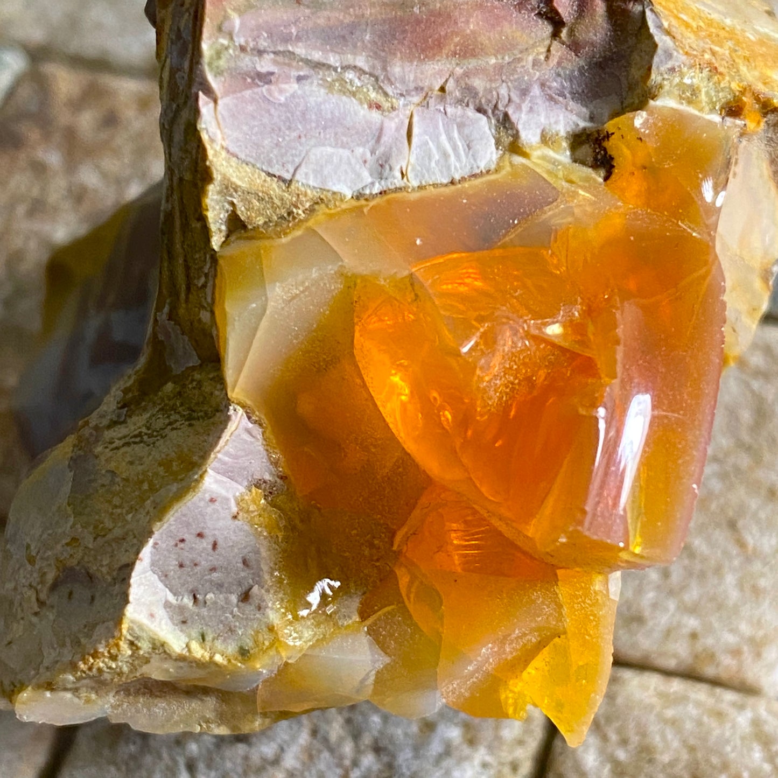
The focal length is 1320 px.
depth of the orange opal crystal at (497,405): 104 millimeters
camera range to pixel (542,502): 102 millimeters
pixel (606,431) camera depth: 99 millimeters
3D dist pixel (606,431) to the orange opal crystal at (497,405): 9 millimeters
line length pixel (661,61) to pixel (542,502): 40 millimeters
pixel (368,261) depth value: 106 millimeters
measured depth of pixel (661,61): 112 millimeters
